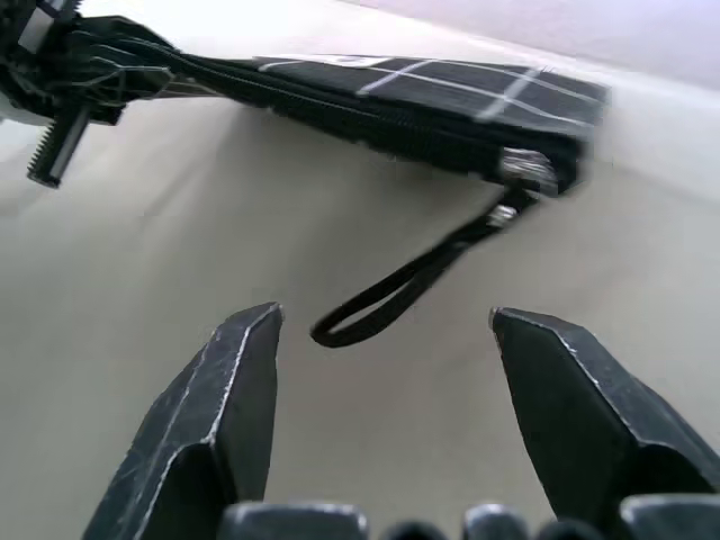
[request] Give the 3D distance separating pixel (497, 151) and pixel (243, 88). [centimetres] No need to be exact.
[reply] About 9 cm.
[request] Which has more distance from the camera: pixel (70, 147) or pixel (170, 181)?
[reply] Pixel (170, 181).
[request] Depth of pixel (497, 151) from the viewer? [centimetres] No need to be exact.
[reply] About 12 cm.
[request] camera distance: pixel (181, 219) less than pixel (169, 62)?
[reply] Nope.
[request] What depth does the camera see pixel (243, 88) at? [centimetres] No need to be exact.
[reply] About 16 cm.
